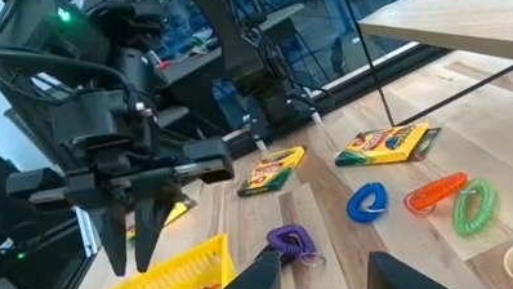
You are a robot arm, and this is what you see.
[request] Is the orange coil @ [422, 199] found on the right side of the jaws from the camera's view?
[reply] Yes.
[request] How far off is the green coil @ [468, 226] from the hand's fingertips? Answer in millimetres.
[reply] Estimated at 251 millimetres.
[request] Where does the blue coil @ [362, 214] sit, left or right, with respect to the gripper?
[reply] Looks like right.
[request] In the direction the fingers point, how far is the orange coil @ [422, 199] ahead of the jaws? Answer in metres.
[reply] About 0.260 metres.
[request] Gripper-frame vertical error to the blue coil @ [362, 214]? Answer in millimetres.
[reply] Move the gripper 103 millimetres down.
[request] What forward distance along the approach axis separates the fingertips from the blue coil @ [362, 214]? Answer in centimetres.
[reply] 27.8 centimetres or so.
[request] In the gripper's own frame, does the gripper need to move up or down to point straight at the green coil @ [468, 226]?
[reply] You'd move down.
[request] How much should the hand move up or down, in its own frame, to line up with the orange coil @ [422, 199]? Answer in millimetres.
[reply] You'd move 80 millimetres down.
